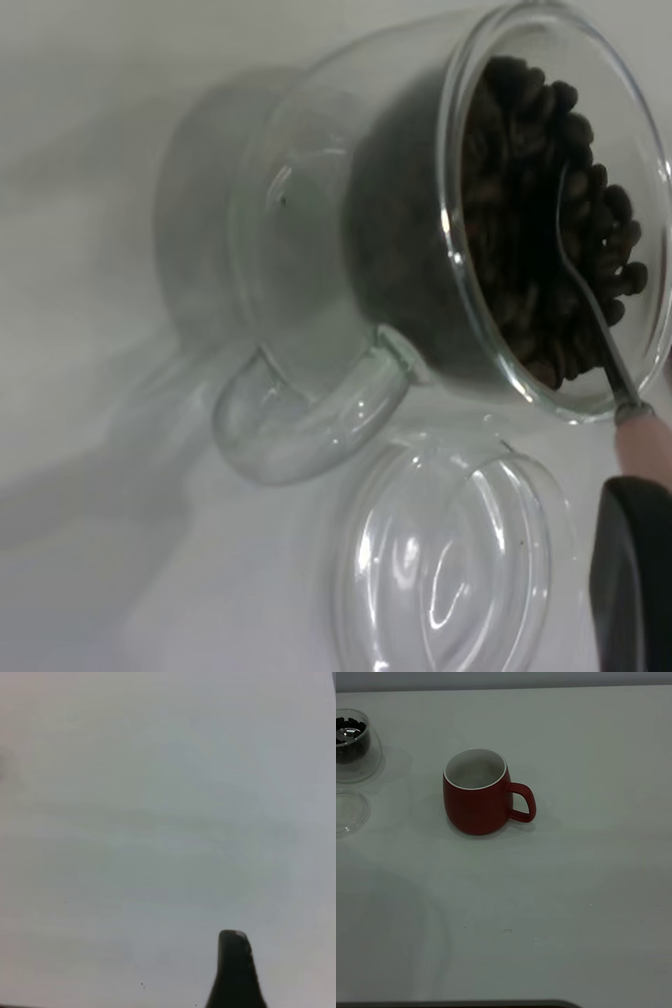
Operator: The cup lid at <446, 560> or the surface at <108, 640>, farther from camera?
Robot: The cup lid at <446, 560>.
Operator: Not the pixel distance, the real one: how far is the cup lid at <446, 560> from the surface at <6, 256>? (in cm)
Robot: Roughly 15.7cm.
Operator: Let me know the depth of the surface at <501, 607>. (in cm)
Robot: Roughly 28.1cm.
